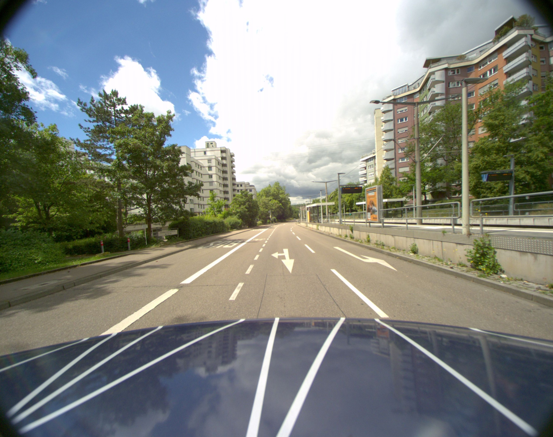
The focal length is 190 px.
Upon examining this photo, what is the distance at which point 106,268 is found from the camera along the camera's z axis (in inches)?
288

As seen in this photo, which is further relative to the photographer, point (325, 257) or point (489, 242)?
point (325, 257)

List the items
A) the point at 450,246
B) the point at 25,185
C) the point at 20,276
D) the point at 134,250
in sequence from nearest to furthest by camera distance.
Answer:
1. the point at 450,246
2. the point at 20,276
3. the point at 25,185
4. the point at 134,250

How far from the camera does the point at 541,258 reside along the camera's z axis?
3.61 metres

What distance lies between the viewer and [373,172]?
2973 inches

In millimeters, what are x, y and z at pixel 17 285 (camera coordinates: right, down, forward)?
(-7357, 1841, 5496)

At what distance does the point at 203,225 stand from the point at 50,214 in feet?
44.1

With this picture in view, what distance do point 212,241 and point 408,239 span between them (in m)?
13.8

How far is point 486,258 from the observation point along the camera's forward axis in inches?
178

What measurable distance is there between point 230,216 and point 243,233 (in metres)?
11.1

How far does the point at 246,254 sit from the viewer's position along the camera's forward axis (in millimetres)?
9861

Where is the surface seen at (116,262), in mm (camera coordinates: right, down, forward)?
(-7031, 1822, 8454)

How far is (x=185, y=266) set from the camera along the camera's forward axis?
7.62 metres

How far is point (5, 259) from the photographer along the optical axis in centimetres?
696

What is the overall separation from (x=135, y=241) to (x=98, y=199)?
2066 cm

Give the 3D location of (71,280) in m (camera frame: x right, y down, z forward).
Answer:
(-6.31, 1.81, 5.94)

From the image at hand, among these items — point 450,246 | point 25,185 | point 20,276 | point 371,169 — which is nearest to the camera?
point 450,246

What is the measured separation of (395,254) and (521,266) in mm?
3827

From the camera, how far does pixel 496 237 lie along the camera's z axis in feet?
17.6

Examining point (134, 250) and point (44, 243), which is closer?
point (44, 243)

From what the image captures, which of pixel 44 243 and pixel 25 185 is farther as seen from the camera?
pixel 25 185

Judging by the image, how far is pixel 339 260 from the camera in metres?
7.73

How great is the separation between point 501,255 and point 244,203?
36.3 m
